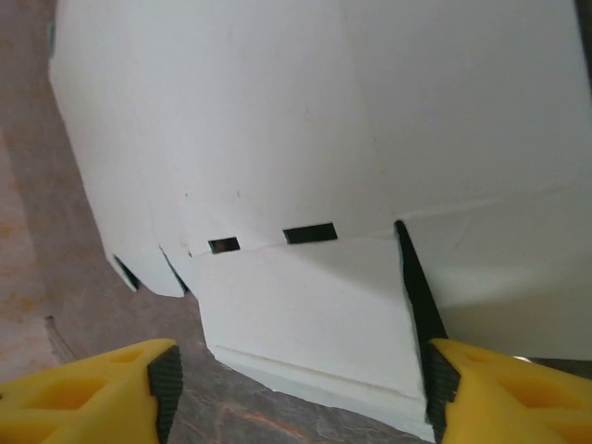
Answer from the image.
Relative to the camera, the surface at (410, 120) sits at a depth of 8.6 cm.
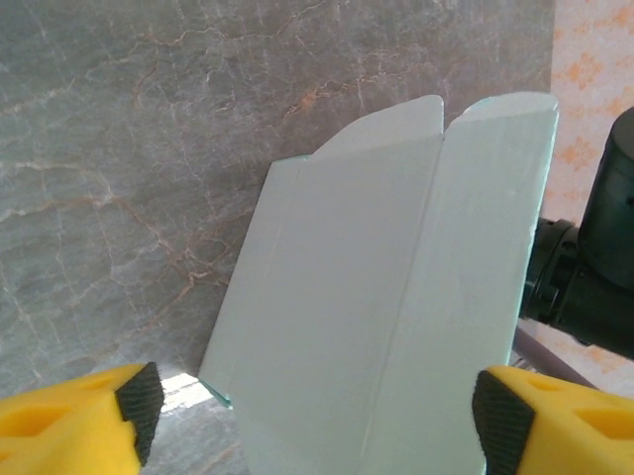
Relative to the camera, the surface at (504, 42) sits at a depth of 51.5 cm.
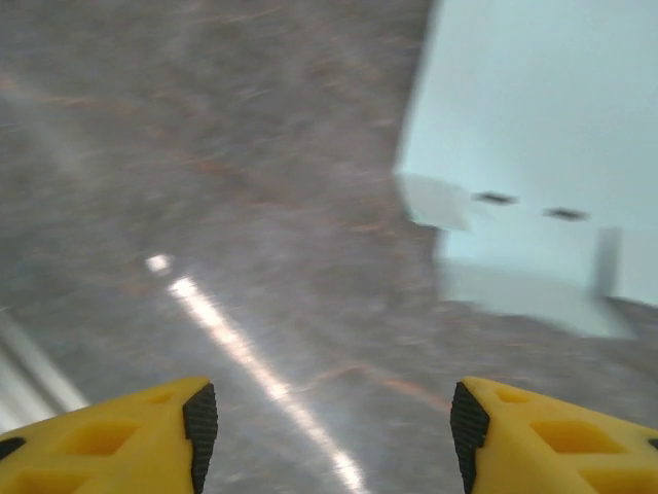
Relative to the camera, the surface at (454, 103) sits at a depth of 25.6 cm.
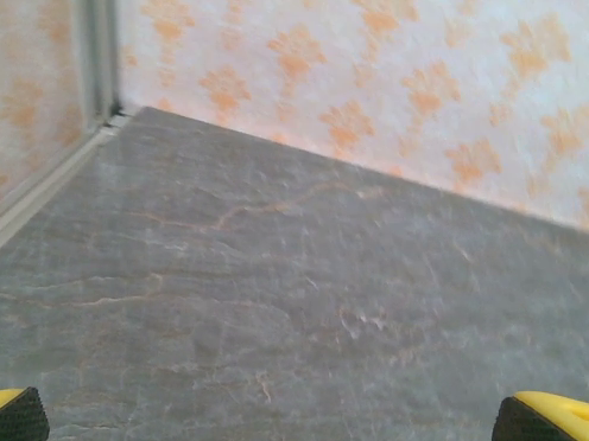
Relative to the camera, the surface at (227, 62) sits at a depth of 51.3 cm.
